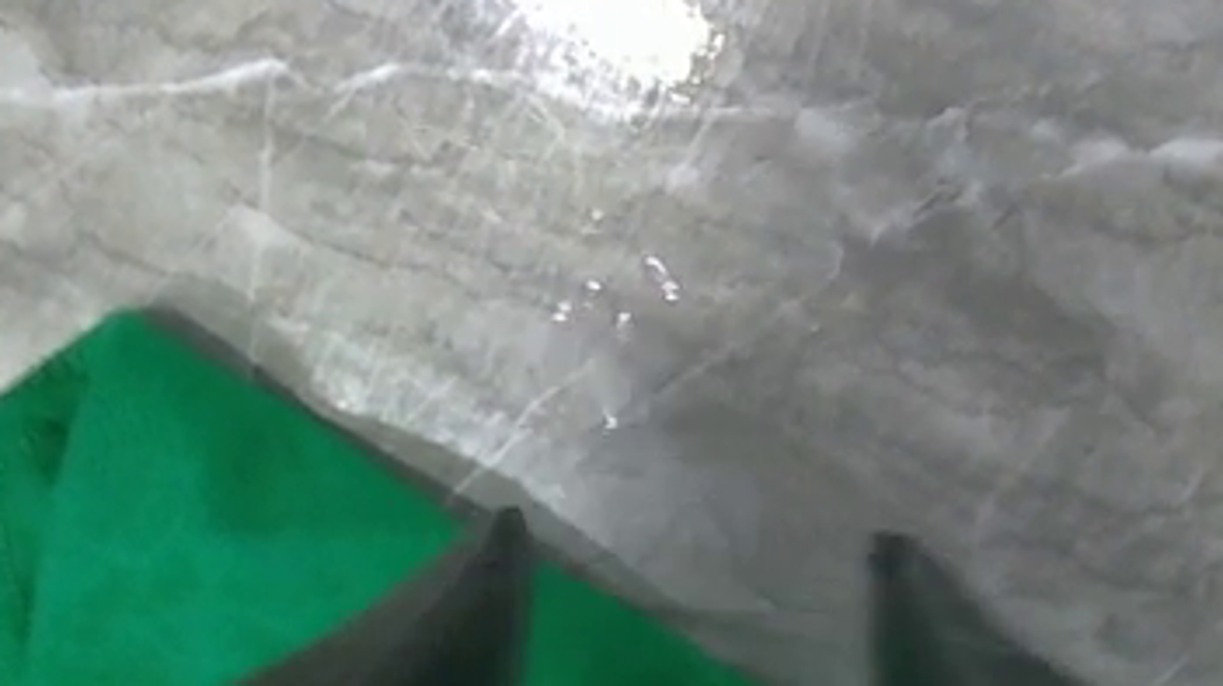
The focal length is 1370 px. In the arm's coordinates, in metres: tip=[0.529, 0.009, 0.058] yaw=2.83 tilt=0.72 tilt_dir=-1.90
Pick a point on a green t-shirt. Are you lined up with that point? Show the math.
Green t-shirt: at (168, 565)
Going straight down, the gripper lands at: (707, 477)
Gap right in the picture ≈ -0.068 m
Gap up in the picture ≈ -0.008 m
Picture right, in the arm's axes = (cos(yaw), sin(yaw)) = (cos(2.83), sin(2.83)) = (-0.952, 0.307)
Picture up, in the arm's axes = (-sin(yaw), cos(yaw)) = (-0.307, -0.952)
Move = gap right × picture right + gap up × picture up = -0.068 × (-0.952, 0.307) + (-0.008) × (-0.307, -0.952) = (0.067, -0.013) m
Goal = tip + move = (0.529, 0.009) + (0.067, -0.013) = (0.596, -0.004) m
Length of the move = √(0.067² + (-0.013)²) = 0.068 m
Lined up (within 0.02 m)? 0.068 ≥ 0.02, so no
